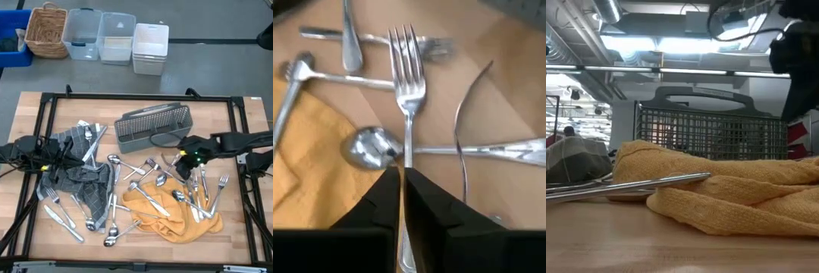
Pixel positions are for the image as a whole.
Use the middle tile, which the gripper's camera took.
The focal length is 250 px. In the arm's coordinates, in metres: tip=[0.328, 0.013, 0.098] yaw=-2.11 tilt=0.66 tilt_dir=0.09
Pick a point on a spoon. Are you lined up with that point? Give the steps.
Spoon: pixel (452, 150)
Spot straight below the gripper: (444, 175)
Gap right in the image ≈ 0.007 m
Gap up in the image ≈ 0.019 m
Image right, in the arm's axes = (cos(yaw), sin(yaw)) = (cos(-2.11), sin(-2.11)) = (-0.513, -0.858)
Image up, in the arm's axes = (-sin(yaw), cos(yaw)) = (0.858, -0.513)
Move = gap right × image right + gap up × image up = 0.007 × (-0.513, -0.858) + 0.019 × (0.858, -0.513) = (0.013, -0.016) m
Target = tip + move = (0.328, 0.013) + (0.013, -0.016) = (0.341, -0.003) m
Distance to move = √(0.013² + (-0.016)²) = 0.021 m
Lined up (within 0.02 m)? 0.021 ≥ 0.02, so no
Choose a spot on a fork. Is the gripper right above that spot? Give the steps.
Fork: pixel (408, 90)
Spot straight below the gripper: (444, 175)
Gap right in the image ≈ -0.027 m
Gap up in the image ≈ 0.072 m
Image right, in the arm's axes = (cos(yaw), sin(yaw)) = (cos(-2.11), sin(-2.11)) = (-0.513, -0.858)
Image up, in the arm's axes = (-sin(yaw), cos(yaw)) = (0.858, -0.513)
Move = gap right × image right + gap up × image up = -0.027 × (-0.513, -0.858) + 0.072 × (0.858, -0.513) = (0.076, -0.014) m
Target = tip + move = (0.328, 0.013) + (0.076, -0.014) = (0.404, -0.001) m
Distance to move = √(0.076² + (-0.014)²) = 0.077 m
Lined up (within 0.02 m)? 0.077 ≥ 0.02, so no
